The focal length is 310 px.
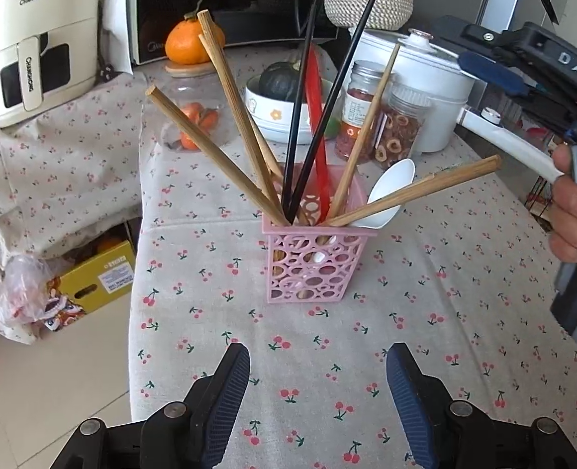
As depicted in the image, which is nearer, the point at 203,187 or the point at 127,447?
the point at 127,447

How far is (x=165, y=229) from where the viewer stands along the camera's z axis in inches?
12.46

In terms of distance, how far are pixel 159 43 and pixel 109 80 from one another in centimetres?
12.6

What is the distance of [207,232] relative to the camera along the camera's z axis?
1.045 ft

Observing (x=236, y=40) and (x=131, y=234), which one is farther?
(x=131, y=234)

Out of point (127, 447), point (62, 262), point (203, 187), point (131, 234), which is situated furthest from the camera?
point (131, 234)

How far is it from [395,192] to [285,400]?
0.549 feet

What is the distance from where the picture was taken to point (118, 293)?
1.919 ft

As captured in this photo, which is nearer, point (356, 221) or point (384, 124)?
point (356, 221)

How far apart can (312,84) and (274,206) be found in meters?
0.109

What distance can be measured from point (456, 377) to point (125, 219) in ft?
2.020

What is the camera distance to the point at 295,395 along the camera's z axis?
0.209 metres

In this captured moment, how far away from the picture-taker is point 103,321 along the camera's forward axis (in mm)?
555

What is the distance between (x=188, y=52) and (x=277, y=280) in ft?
1.052

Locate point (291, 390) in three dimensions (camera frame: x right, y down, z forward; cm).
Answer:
(0.0, 11.8, 21.2)

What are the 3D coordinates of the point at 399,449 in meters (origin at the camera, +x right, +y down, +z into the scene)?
(0.081, 0.161, 0.177)

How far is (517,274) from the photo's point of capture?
31.4 cm

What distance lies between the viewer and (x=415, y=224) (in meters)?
0.360

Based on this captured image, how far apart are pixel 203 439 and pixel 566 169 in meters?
0.190

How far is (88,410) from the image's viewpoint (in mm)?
424

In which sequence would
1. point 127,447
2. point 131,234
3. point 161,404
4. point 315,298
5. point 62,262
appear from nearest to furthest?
1. point 127,447
2. point 161,404
3. point 315,298
4. point 62,262
5. point 131,234

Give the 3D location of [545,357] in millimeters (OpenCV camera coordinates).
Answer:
(283, 128, 227)

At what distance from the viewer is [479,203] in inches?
16.27
